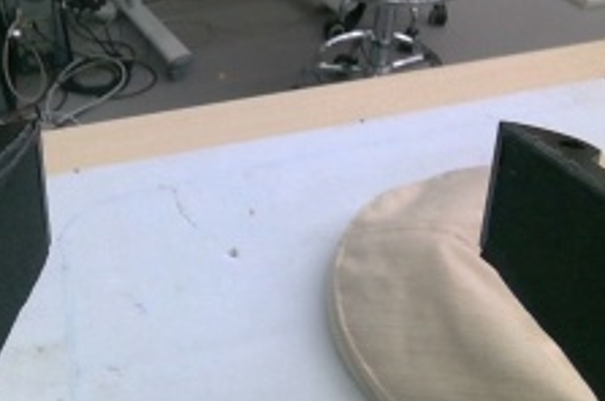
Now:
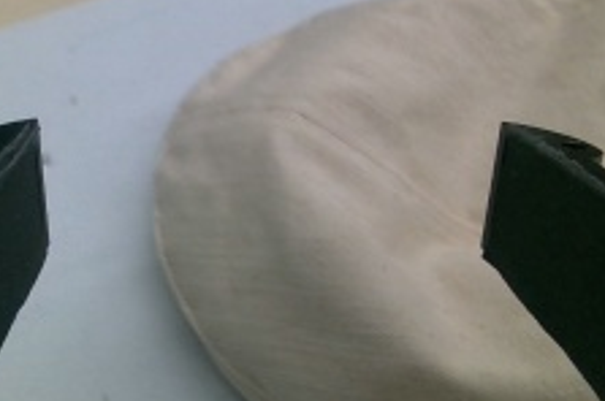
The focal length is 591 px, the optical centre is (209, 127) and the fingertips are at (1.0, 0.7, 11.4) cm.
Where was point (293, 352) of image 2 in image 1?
[462, 394]
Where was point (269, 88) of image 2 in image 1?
[428, 216]
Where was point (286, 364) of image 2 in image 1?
out of view
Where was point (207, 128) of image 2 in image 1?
[382, 239]
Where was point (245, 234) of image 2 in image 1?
[419, 312]
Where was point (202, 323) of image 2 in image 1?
[381, 377]
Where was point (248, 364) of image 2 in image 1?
out of view
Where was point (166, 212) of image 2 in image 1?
[349, 296]
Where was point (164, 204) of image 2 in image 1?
[346, 290]
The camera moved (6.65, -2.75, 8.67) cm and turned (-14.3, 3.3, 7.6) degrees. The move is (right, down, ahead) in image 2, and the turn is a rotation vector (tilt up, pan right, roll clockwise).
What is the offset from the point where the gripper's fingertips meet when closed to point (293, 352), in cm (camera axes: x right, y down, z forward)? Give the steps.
Match in image 1: (462, 394)
Lens distortion: small
Corrected for the turn = (462, 394) rotated by (14.3, -3.3, -7.6) degrees = (428, 198)
Parallax in y = 198 − 352 = -154 px
Pixels from centre = 198 − 127 = 71 px
Depth = (focal length × move down − pixels from centre × move ahead) / parallax = (591 × (-2.75) − 71 × 8.67) / (-154) = (-1625.25 − 615.57) / (-154) = -2240.82 / (-154) = 14.6 cm
Right of the camera = (x − centre x) × depth / focal length = (293 − 209) × 14.6 / 591 = 2.1 cm
Down from the camera = (y − centre y) × depth / focal length = (352 − 127) × 14.6 / 591 = 5.6 cm
From the fingertips = (right, down, depth) − fingertips = (2.1, 5.6, 14.6) − (1.0, 0.7, 11.4) = (1.1, 4.9, 3.2) cm
Is that point where the fingertips would close? no
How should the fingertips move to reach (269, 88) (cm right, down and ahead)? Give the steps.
Match in image 1: (428, 216)
Lens distortion: small
Corrected for the turn = (428, 216) rotated by (14.3, -3.3, -7.6) degrees = (390, 41)
Parallax in x = 390 − 269 = 121 px
Pixels from centre = 390 − 209 = 181 px
Depth = (focal length × move right − pixels from centre × move ahead) / parallax = (591 × 6.65 − 181 × 8.67) / 121 = (3930.15 − 1569.27) / 121 = 2360.88 / 121 = 19.5 cm
Right of the camera = (x − centre x) × depth / focal length = (269 − 209) × 19.5 / 591 = 2.0 cm
Down from the camera = (y − centre y) × depth / focal length = (88 − 127) × 19.5 / 591 = -1.3 cm
From the fingertips = (right, down, depth) − fingertips = (2.0, -1.3, 19.5) − (1.0, 0.7, 11.4) = (1.0, -2.0, 8.1) cm
Is that point where the fingertips would close? no
